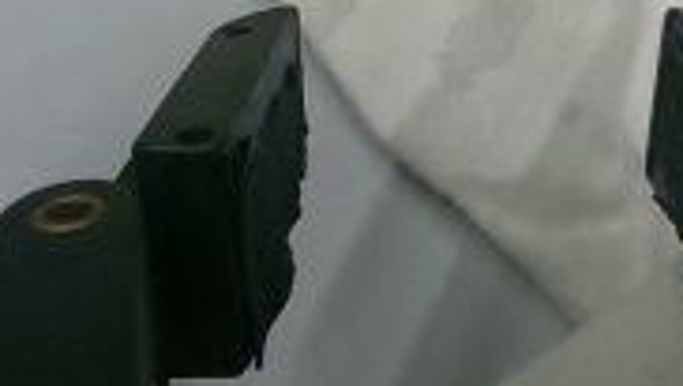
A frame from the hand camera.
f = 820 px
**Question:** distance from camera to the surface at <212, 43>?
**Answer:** about 0.096 m

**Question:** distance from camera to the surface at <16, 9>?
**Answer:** about 0.137 m

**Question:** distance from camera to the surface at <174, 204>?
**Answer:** about 0.077 m

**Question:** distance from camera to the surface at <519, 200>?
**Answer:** about 0.103 m

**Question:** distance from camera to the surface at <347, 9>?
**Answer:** about 0.118 m

